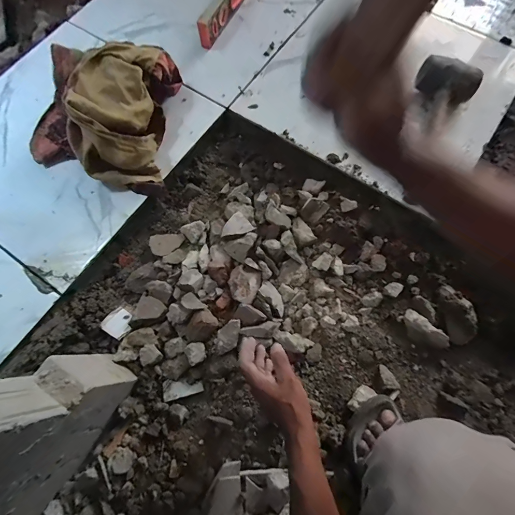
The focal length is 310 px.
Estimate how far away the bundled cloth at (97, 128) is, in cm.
61.3
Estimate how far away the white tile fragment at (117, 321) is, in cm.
59.7
